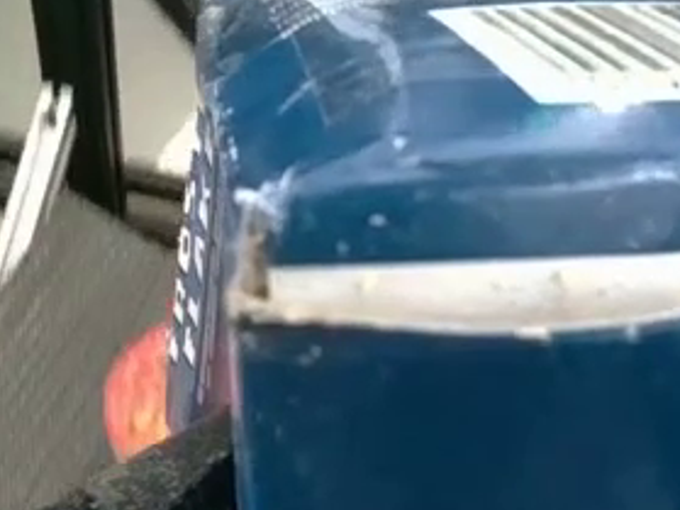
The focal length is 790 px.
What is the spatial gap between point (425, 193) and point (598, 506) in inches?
1.12

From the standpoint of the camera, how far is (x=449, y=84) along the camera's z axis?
69 millimetres

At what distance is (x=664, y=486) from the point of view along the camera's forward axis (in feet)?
0.193

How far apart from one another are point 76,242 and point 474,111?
1.673 ft

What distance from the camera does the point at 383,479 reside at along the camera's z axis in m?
0.062

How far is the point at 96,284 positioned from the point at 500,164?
0.492m

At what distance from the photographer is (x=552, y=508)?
0.061 meters

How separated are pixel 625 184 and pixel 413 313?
0.059 feet

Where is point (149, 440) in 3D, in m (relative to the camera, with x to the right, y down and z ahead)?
(-0.088, 0.088, 0.381)

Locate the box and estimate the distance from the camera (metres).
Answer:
(637,303), 0.055 metres

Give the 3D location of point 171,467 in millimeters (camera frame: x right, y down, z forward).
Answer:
(-16, 21, 80)

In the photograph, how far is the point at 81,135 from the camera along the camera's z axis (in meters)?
0.579

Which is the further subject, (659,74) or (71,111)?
(71,111)

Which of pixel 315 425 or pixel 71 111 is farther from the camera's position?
pixel 71 111

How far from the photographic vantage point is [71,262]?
1.719ft

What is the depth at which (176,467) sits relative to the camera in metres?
0.080

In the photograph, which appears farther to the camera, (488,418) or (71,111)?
(71,111)

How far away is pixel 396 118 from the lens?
2.53 inches
